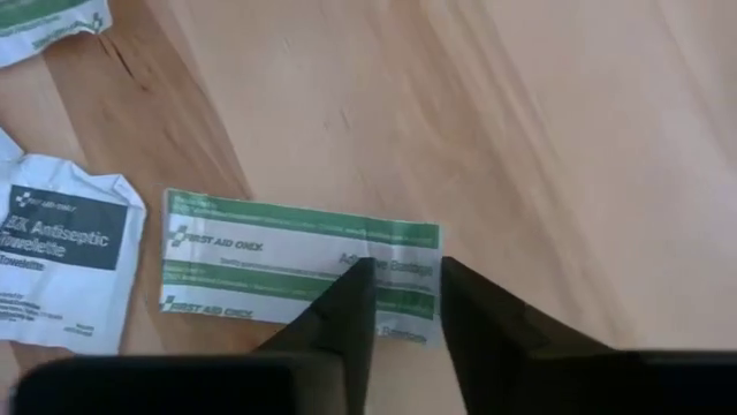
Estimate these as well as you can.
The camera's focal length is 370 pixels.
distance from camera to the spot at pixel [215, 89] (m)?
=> 0.087 m
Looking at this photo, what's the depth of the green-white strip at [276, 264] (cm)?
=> 8.6 cm
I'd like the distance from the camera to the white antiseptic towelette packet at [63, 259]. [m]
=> 0.085 m
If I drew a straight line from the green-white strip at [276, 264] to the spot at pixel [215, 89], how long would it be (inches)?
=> 1.7 in
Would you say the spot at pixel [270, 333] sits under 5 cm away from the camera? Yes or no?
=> no
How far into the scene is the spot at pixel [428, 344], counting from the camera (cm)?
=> 8.9 cm
